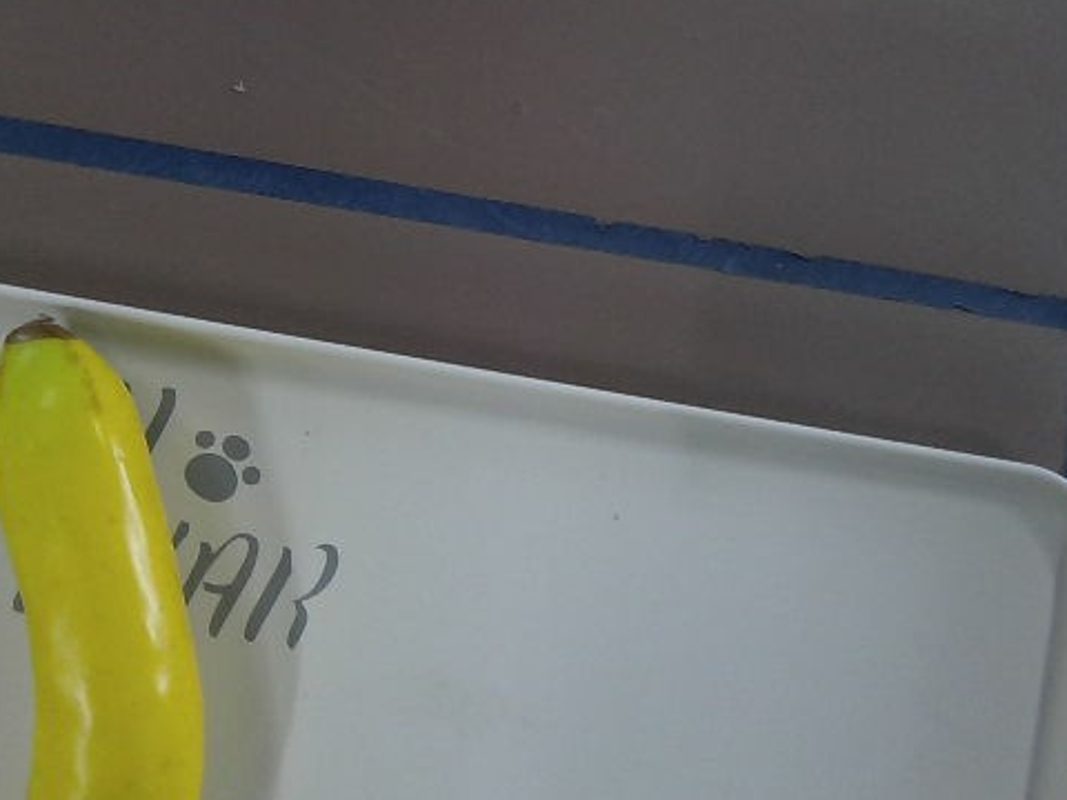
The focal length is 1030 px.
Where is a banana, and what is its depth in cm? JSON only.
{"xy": [118, 714], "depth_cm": 24.1}
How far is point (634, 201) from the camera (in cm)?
30.7
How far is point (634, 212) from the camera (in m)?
0.307
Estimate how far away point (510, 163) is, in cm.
30.1
